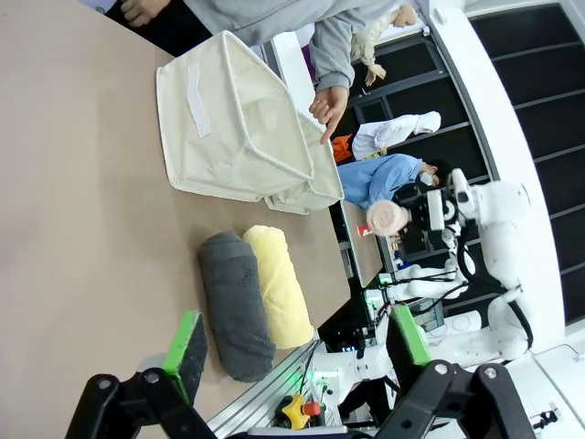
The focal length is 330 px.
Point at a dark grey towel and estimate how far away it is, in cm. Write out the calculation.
Position in the image: (236, 313)
Edge pixels: (220, 233), (252, 382)
Size in pixels = sqrt((252 - 220)**2 + (382 - 233)**2) = 152 px
Real size ~ 20.9 cm
Distance = focal length * real size / size in pixels = 330 * 20.9 / 152 = 45.4 cm
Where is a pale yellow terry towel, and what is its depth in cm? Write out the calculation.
Position in the image: (291, 329)
Edge pixels: (258, 225), (295, 346)
Size in pixels = sqrt((295 - 258)**2 + (346 - 225)**2) = 127 px
Real size ~ 21.9 cm
Distance = focal length * real size / size in pixels = 330 * 21.9 / 127 = 56.9 cm
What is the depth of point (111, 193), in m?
0.342
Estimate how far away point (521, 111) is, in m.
3.249
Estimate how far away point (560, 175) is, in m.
3.099
